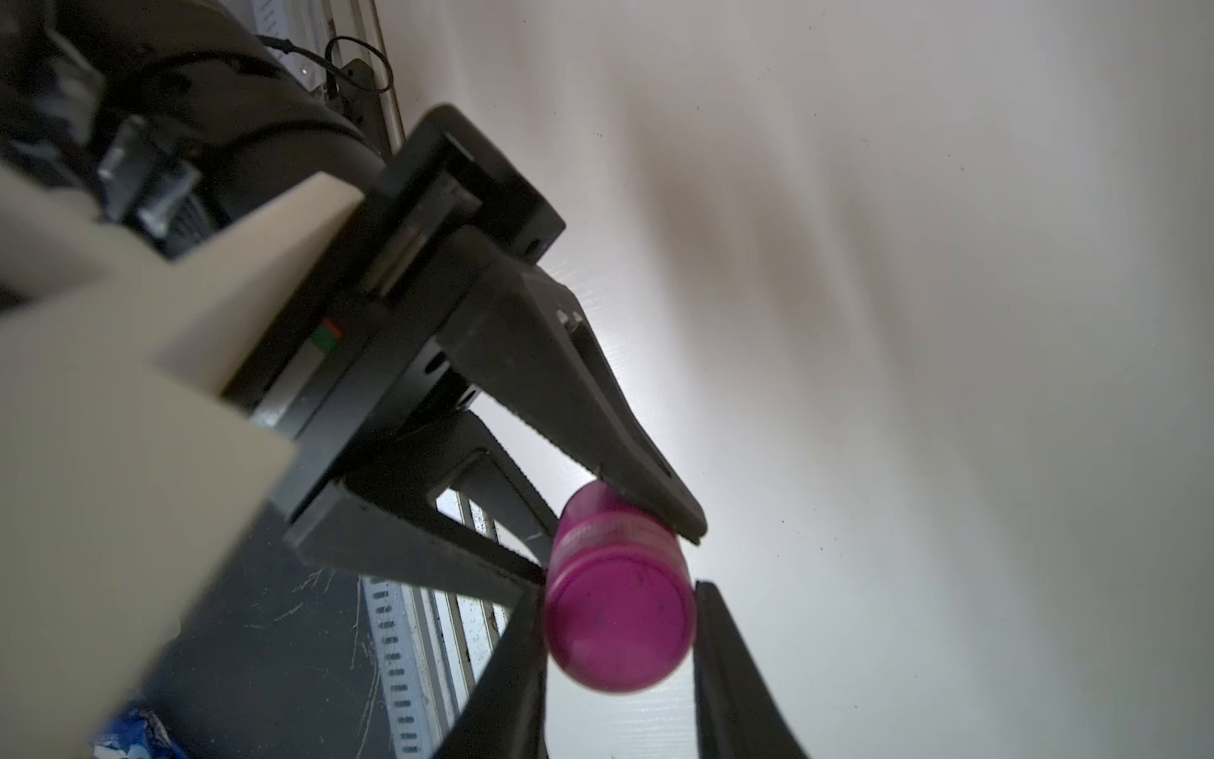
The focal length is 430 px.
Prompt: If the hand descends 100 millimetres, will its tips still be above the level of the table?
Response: Yes

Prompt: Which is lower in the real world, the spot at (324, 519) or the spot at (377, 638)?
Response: The spot at (377, 638)

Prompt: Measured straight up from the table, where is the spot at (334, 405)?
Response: 189 millimetres

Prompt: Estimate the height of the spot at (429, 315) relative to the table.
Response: 185 millimetres

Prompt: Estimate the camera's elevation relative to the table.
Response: 261 millimetres

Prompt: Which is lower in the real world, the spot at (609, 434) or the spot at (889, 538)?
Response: The spot at (889, 538)

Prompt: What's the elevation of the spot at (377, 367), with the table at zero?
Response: 187 millimetres

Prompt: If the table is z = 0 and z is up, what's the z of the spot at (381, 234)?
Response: 187 millimetres

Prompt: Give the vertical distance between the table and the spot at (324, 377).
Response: 189 millimetres

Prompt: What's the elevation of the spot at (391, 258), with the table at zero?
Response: 186 millimetres

